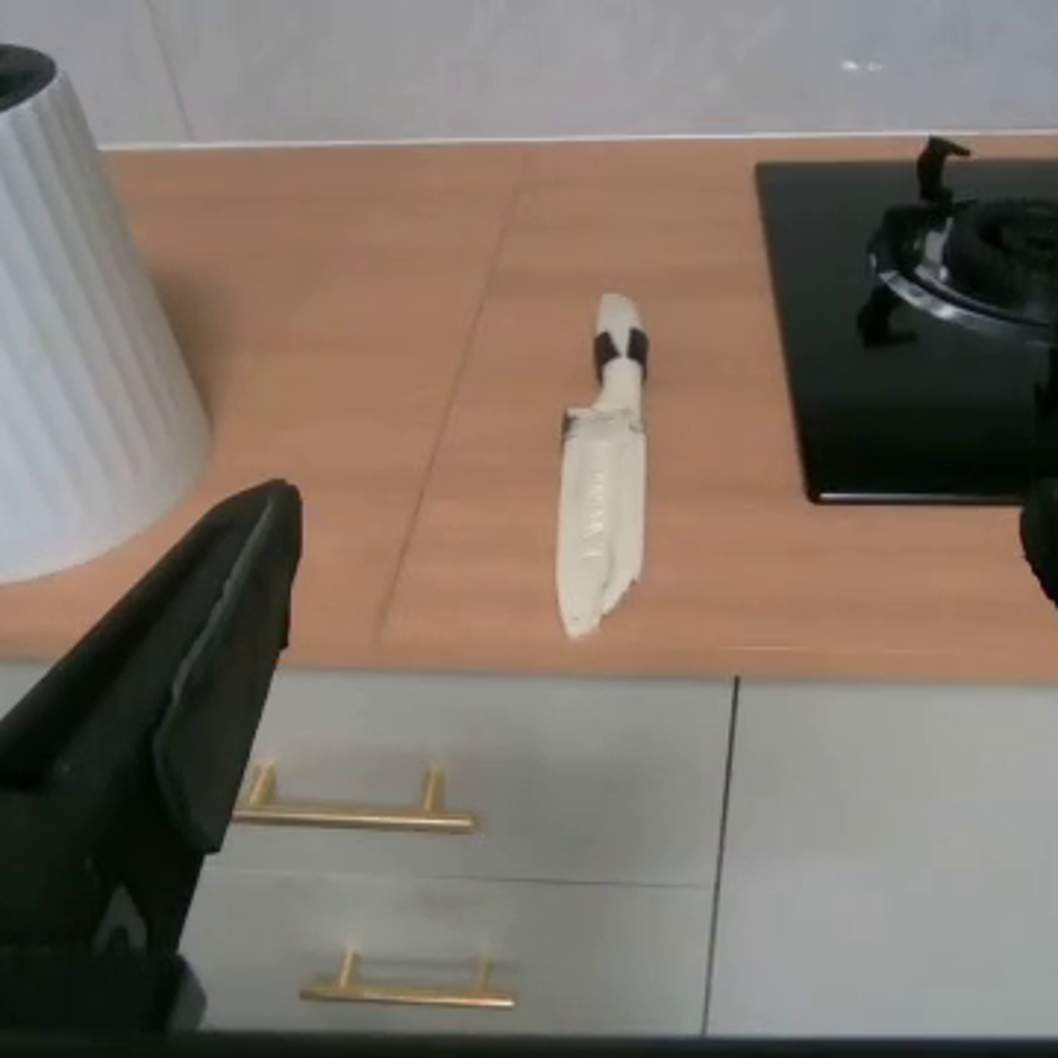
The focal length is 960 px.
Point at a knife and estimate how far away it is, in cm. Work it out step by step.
Position in the image: (601, 492)
Opposite edges: (558, 464), (646, 467)
Size in pixels = sqrt((646 - 558)^2 + (467 - 464)^2) = 88 px
Real size: about 4.4 cm
Distance = focal length * real size / size in pixels = 960 * 4.4 / 88 = 48.0 cm
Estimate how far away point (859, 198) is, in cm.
72.9
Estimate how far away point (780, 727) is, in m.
0.44
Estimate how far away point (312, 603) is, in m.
0.42
